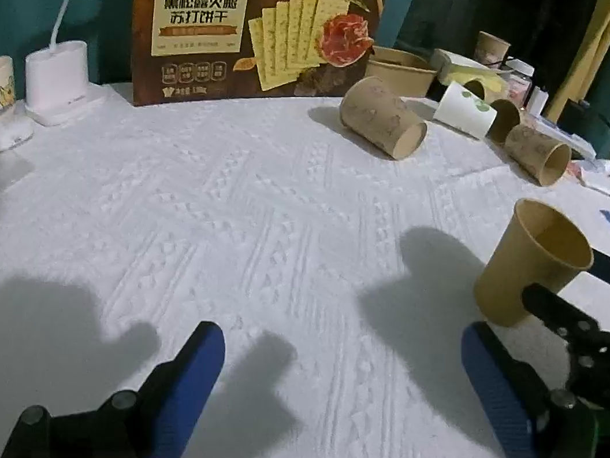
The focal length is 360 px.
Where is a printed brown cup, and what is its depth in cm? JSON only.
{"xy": [372, 111], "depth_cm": 38.4}
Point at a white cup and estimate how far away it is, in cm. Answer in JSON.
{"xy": [462, 111], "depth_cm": 49.5}
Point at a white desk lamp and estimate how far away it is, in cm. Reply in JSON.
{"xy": [58, 87], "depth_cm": 30.7}
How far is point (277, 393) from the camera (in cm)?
17.9
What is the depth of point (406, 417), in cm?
18.5
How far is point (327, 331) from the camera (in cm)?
21.9
